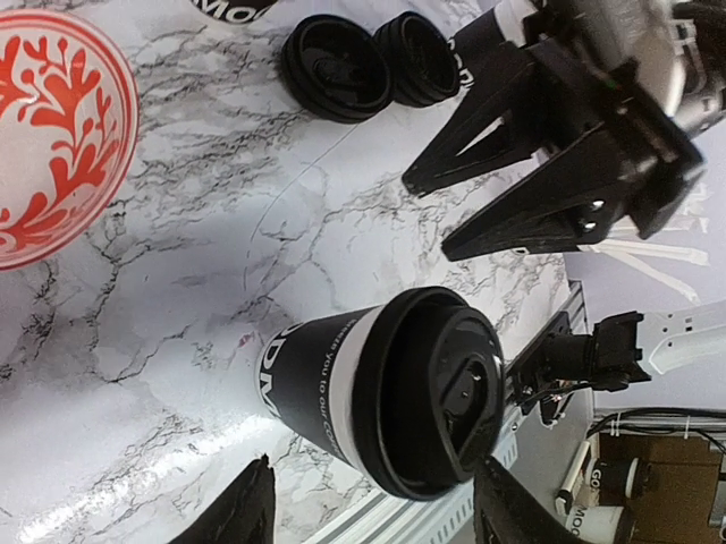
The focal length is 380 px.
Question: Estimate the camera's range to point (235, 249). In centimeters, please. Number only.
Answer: 21.5

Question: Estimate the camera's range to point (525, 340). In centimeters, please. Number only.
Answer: 44.1

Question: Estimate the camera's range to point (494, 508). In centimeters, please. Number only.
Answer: 7.4

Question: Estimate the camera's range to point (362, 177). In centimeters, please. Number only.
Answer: 28.9

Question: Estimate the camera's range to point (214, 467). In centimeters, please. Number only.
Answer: 18.9

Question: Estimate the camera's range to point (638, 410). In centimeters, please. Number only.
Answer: 58.6

